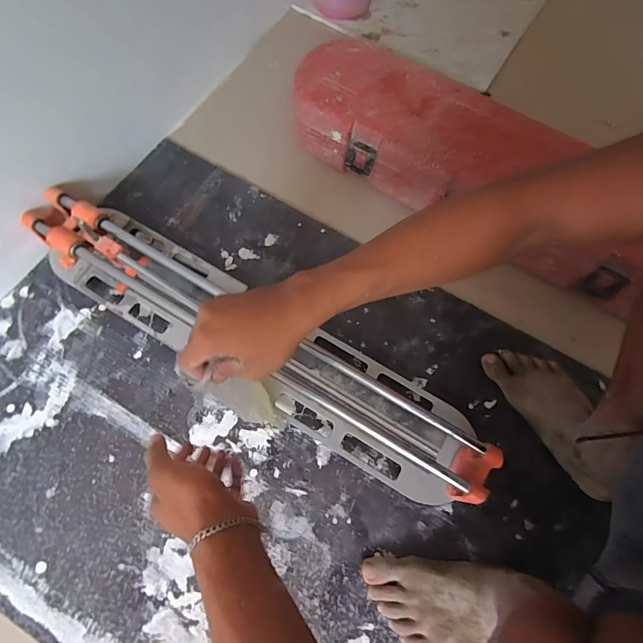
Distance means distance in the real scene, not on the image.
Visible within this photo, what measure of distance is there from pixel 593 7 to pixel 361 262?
58.60 inches

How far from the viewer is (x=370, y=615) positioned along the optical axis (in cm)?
52.9

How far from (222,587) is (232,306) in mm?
219

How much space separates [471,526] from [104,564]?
0.51m

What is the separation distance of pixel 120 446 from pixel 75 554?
143 millimetres

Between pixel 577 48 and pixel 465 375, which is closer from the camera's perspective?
pixel 465 375

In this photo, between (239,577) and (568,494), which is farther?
(568,494)

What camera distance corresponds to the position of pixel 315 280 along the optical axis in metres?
0.37

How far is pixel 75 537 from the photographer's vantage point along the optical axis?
543 mm

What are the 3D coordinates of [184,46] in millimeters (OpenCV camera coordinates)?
(-341, -682, 989)

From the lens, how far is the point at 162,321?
64.4cm

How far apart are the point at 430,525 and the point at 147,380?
1.555ft

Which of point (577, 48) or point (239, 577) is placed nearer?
point (239, 577)

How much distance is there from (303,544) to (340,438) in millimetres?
152

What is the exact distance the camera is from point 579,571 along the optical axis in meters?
0.55

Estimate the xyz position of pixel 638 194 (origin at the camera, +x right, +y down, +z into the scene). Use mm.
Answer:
(235, -94, 294)

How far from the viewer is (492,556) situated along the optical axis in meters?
0.56

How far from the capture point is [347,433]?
1.973ft

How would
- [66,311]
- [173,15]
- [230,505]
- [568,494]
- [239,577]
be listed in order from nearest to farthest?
[239,577], [230,505], [568,494], [66,311], [173,15]

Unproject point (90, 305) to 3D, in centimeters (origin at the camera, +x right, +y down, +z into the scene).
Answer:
(-38.0, -2.6, 65.5)

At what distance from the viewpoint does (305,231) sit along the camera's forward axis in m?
0.72

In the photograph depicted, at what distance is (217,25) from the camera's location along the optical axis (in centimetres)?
94.7

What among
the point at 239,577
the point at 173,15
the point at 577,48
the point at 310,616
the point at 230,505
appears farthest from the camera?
the point at 577,48
